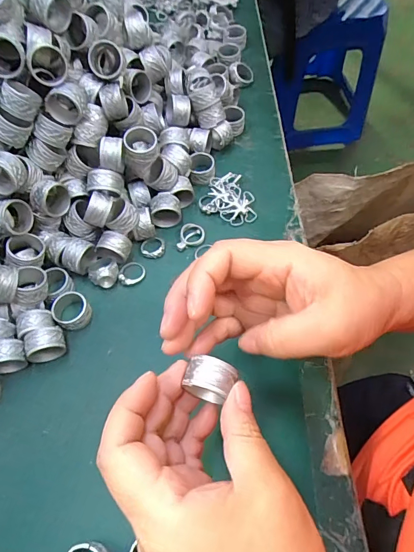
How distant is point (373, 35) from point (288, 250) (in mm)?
1083

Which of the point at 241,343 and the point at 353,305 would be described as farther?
the point at 241,343

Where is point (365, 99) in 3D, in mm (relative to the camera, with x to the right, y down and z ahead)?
(475, -528, 1180)

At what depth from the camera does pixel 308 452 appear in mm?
268

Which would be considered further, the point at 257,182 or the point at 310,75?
the point at 310,75

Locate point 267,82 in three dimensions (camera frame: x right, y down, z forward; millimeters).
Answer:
(70, -223, 453)

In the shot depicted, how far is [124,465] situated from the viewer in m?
0.159

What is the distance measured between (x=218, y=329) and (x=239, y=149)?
0.760 feet

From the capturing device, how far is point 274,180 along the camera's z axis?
384mm

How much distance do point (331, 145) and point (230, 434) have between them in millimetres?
1294

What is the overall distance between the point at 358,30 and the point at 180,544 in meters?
1.191

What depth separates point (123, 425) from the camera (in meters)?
0.172

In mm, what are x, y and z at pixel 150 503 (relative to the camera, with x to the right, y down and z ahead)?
(-22, 88, 152)

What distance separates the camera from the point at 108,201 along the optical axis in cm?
31.9

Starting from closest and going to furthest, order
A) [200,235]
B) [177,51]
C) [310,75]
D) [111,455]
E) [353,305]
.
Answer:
[111,455] < [353,305] < [200,235] < [177,51] < [310,75]

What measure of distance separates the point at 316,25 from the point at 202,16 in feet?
1.871

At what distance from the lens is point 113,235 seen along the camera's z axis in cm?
32.6

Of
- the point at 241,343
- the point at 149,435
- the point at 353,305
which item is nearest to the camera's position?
the point at 149,435

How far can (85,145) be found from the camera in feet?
1.046

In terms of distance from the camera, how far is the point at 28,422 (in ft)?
0.931

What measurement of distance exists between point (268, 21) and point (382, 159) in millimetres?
549

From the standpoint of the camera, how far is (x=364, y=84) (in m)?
1.148

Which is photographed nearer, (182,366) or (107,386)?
(182,366)
